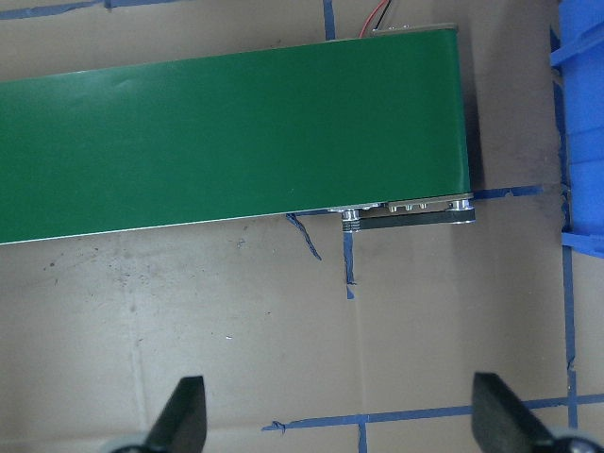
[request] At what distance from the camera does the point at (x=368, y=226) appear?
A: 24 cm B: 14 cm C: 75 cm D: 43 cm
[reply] D
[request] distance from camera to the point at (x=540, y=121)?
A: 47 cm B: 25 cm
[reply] A
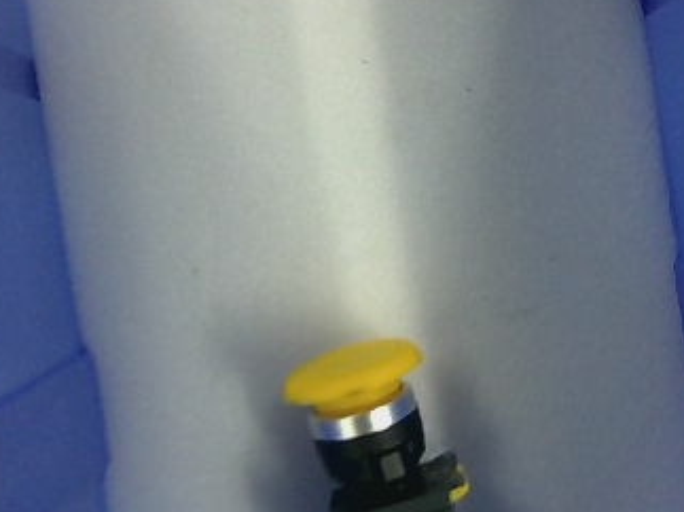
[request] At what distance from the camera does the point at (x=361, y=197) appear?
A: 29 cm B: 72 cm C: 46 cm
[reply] A
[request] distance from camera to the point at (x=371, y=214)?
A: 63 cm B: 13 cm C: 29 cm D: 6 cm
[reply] C
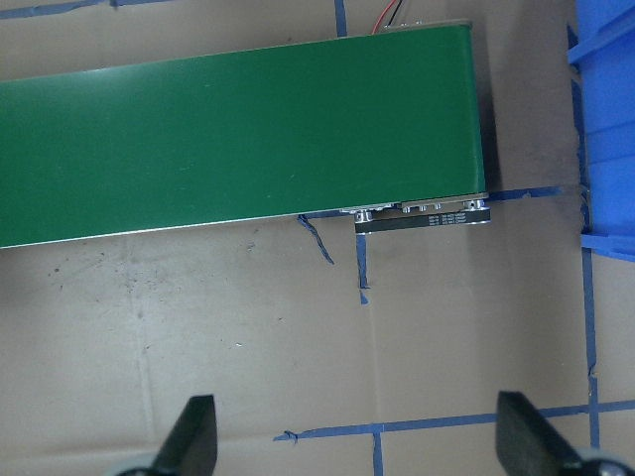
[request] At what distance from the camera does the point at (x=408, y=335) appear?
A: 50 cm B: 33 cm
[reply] A
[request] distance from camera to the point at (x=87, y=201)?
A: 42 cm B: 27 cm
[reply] A
